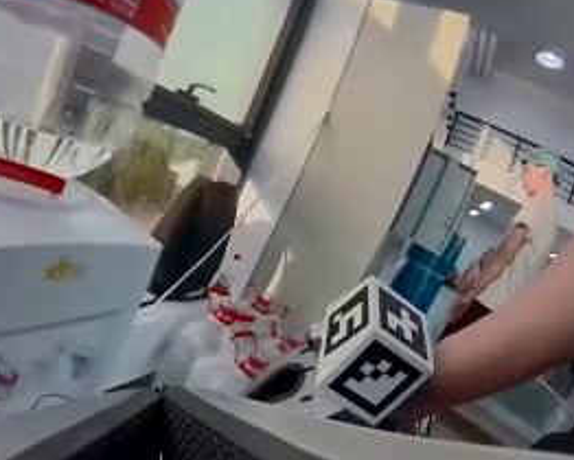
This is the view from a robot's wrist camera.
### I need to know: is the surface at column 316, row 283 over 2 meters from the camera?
no

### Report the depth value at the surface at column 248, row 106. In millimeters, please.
The depth is 1496 millimeters.

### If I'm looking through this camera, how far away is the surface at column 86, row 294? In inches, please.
I'd estimate 13.2 inches.

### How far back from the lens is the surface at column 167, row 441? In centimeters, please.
About 9.0 centimeters from the camera.

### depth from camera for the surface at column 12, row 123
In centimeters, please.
Approximately 23.5 centimeters.

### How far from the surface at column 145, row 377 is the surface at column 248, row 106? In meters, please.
Roughly 1.269 meters in a straight line.

